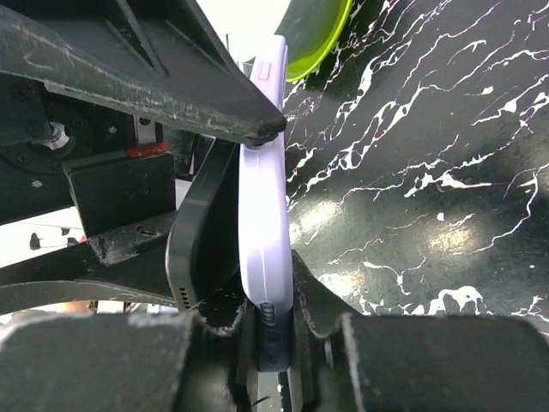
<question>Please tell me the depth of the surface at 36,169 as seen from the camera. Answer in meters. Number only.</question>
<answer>0.150</answer>
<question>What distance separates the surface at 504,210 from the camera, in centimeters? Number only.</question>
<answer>20.6</answer>
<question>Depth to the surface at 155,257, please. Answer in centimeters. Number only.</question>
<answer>16.6</answer>
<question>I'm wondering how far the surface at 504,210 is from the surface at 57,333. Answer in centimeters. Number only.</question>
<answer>23.7</answer>
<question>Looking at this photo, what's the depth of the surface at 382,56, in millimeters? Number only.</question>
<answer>310</answer>
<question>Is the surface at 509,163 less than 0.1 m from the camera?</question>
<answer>no</answer>
